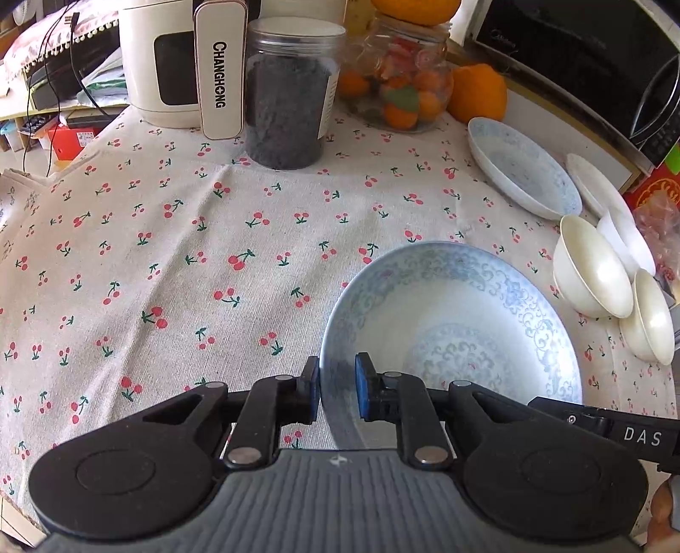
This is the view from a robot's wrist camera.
Could you check which is nearer to the camera, the spot at 529,265 or the tabletop seen at 191,255? -> the tabletop seen at 191,255
How far off is the white appliance marked CHANGHONG seen at 161,64 from whoever took this picture in centimeters? Don't use digits. -> nineteen centimetres
What is the true 3D distance from the spot at 529,265 to the tabletop seen at 191,255 in centimeters? Don't use digits. -> twenty-eight centimetres
